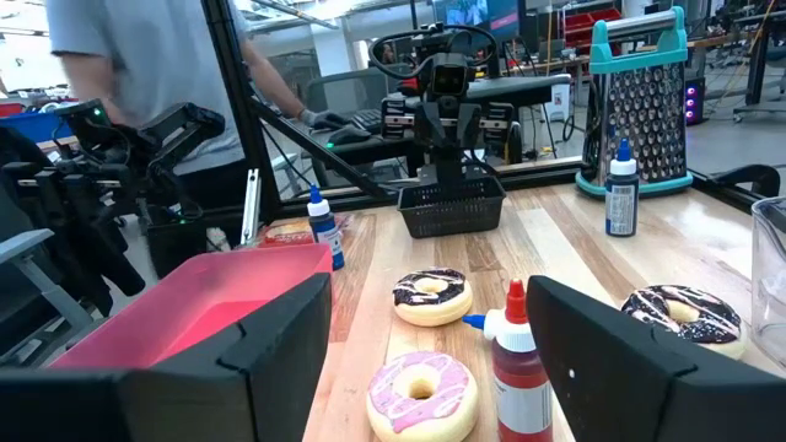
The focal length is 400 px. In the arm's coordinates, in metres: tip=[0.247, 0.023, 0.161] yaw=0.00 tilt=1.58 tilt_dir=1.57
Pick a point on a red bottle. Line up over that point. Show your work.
Red bottle: pixel (522, 382)
Where the gripper would land: below the picture
Gap right in the picture ~ 0.043 m
Gap up in the picture ~ 0.077 m
Picture right, in the arm's axes = (cos(yaw), sin(yaw)) = (cos(0.00), sin(0.00)) = (1.000, 0.000)
Picture up, in the arm's axes = (-sin(yaw), cos(yaw)) = (0.000, 1.000)
Move = gap right * picture right + gap up * picture up = 0.043 * (1.000, 0.000) + 0.077 * (0.000, 1.000) = (0.043, 0.077) m
Goal = tip + move = (0.247, 0.023) + (0.043, 0.077) = (0.290, 0.100) m
Length of the move = sqrt(0.043**2 + 0.077**2) = 0.088 m
Already lined up (within 0.02 m)? 0.088 >= 0.02, so no
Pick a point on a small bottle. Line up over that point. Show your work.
Small bottle: pixel (321, 215)
Where the gripper would land: below the picture
Gap right in the picture ~ -0.122 m
Gap up in the picture ~ 0.400 m
Picture right, in the arm's axes = (cos(yaw), sin(yaw)) = (cos(0.00), sin(0.00)) = (1.000, 0.000)
Picture up, in the arm's axes = (-sin(yaw), cos(yaw)) = (0.000, 1.000)
Move = gap right * picture right + gap up * picture up = -0.122 * (1.000, 0.000) + 0.400 * (0.000, 1.000) = (-0.122, 0.400) m
Goal = tip + move = (0.247, 0.023) + (-0.122, 0.400) = (0.125, 0.423) m
Length of the move = sqrt((-0.122)**2 + 0.400**2) = 0.418 m
Already lined up (within 0.02 m)? 0.418 >= 0.02, so no
